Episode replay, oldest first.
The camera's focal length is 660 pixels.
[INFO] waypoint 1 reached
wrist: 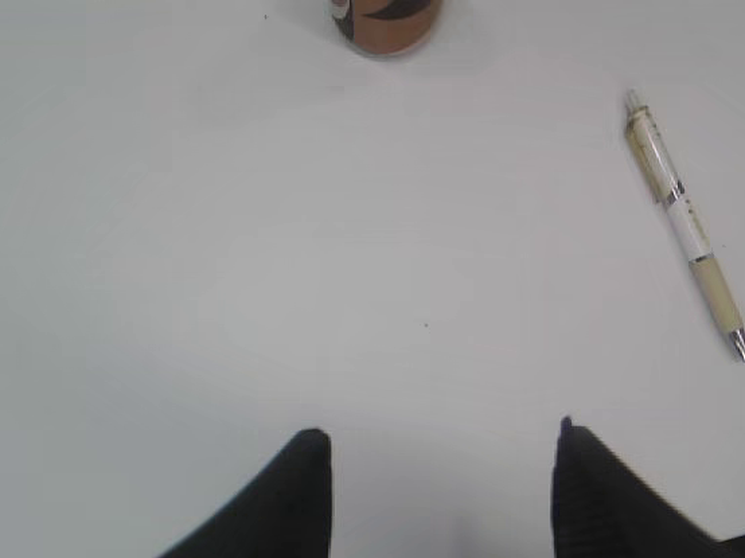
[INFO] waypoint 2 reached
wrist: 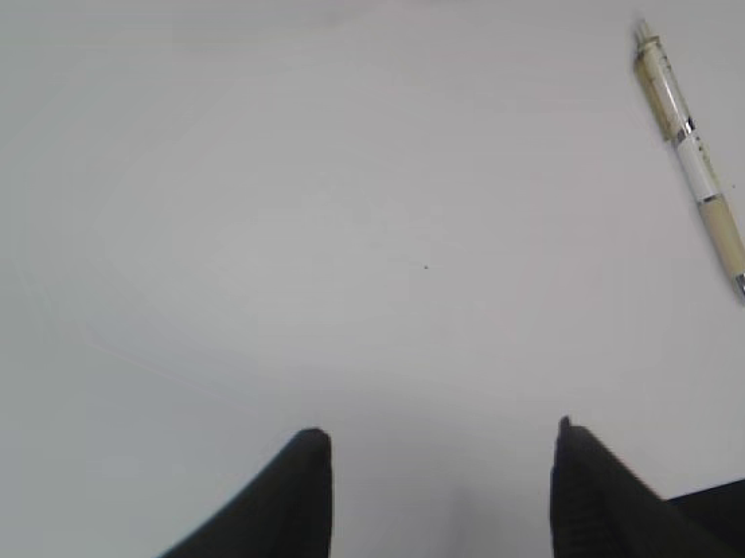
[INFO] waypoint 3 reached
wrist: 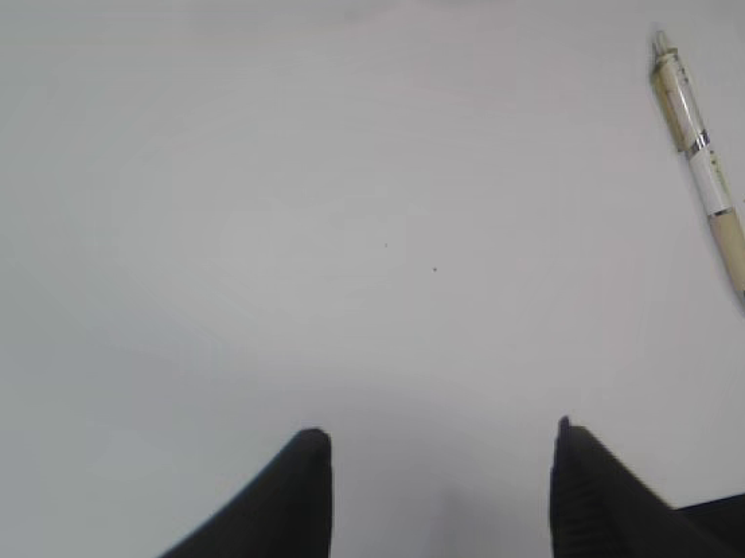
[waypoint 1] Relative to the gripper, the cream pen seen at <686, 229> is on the right.
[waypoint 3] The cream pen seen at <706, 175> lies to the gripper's right.
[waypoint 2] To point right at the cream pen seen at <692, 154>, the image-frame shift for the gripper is up.
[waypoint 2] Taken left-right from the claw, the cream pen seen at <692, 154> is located 12.2 cm to the right.
